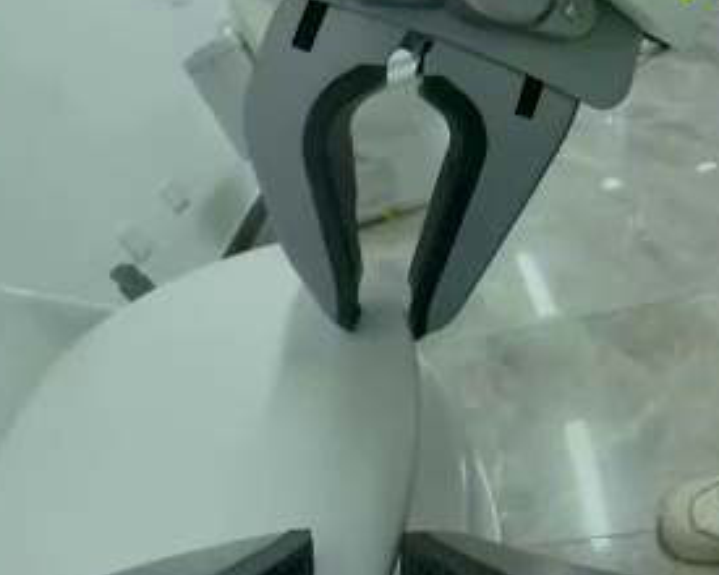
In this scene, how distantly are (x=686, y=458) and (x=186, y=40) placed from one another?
76.58 inches

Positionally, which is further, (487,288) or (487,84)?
(487,288)

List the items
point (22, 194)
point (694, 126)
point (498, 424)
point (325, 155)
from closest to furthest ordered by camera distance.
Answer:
point (325, 155), point (498, 424), point (22, 194), point (694, 126)

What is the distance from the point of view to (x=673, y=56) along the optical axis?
1.58 metres

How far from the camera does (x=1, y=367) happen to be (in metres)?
0.34

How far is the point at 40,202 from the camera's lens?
735 mm

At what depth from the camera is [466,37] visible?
104 millimetres

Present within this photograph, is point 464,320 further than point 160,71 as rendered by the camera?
No

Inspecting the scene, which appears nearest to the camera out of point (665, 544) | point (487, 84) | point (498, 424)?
point (487, 84)

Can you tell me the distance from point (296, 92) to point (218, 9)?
84.64 inches

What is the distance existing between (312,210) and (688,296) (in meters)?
0.82

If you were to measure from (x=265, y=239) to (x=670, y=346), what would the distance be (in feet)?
4.36

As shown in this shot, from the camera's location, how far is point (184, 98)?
132.3cm

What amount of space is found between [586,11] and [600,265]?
82.5cm

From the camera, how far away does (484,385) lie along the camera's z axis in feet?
2.22

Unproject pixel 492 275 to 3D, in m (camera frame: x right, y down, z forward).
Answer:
(0.304, -0.030, 0.884)

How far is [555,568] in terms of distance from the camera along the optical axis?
2.79 inches

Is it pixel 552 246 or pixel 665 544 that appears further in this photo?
pixel 552 246

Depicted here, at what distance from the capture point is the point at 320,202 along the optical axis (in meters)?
0.13

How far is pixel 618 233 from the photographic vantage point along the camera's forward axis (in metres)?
0.83

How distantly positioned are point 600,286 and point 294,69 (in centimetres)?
81.1

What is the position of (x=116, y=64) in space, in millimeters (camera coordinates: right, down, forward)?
(-725, -701, 1029)

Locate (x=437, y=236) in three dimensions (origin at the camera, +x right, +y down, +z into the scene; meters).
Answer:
(0.026, -0.017, 0.133)
